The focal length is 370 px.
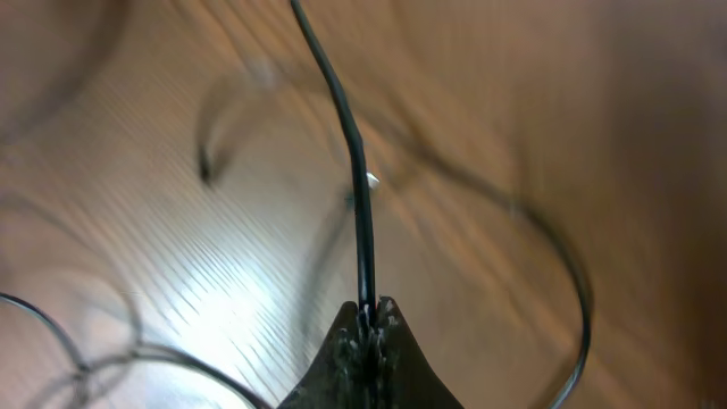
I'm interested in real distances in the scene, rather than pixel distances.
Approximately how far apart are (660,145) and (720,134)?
39mm

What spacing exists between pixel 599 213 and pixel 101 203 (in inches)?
14.58

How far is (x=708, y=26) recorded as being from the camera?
257 mm

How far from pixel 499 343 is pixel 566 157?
13.9 centimetres

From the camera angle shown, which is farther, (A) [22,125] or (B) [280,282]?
(A) [22,125]

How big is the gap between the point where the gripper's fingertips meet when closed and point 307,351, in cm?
18.9

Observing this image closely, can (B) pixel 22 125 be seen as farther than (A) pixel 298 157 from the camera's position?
Yes

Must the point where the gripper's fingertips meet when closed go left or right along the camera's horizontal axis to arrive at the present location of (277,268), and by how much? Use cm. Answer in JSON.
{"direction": "left", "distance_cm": 6.0}

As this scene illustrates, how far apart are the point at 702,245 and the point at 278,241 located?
0.961ft

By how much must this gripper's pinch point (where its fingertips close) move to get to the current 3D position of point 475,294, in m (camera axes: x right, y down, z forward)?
(0.081, 0.030, 0.163)

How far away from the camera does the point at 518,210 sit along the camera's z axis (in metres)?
0.26

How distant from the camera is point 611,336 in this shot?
24.8cm

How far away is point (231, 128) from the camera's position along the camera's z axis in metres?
0.28

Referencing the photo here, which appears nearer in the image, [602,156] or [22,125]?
[602,156]

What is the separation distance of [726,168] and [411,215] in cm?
21.6

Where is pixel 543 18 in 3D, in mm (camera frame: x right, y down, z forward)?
(134, -135, 267)

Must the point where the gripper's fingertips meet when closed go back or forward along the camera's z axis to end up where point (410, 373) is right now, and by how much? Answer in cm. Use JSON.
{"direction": "back", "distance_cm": 3.2}

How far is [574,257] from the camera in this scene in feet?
0.83

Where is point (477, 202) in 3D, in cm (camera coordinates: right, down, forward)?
(8.4, 0.0, 26.2)

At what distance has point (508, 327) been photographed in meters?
0.25

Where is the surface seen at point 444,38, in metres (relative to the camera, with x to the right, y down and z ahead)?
(0.063, -0.122, 0.272)

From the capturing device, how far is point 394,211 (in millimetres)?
267

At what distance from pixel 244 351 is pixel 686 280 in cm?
31.1

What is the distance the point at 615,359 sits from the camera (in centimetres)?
24.7

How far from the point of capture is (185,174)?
282 mm
